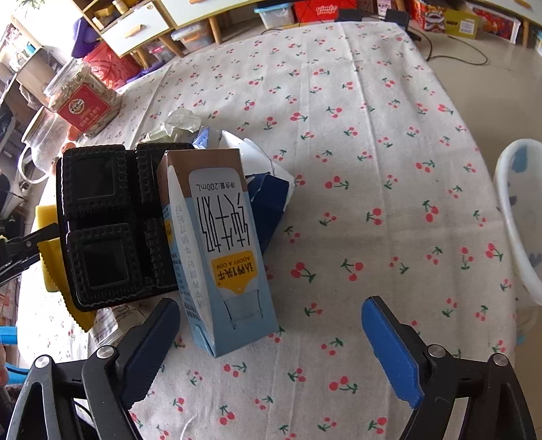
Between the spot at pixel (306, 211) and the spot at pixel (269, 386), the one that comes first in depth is the spot at pixel (269, 386).
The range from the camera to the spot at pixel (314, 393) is 13.5 centimetres.
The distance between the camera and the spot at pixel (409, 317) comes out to 13.5 centimetres.
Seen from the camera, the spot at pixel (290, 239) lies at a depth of 18.1 centimetres.
